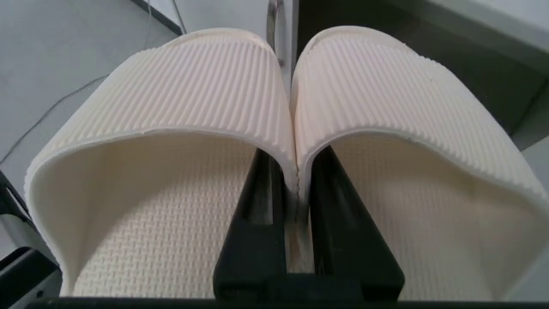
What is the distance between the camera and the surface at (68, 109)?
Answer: I'd estimate 1283 mm.
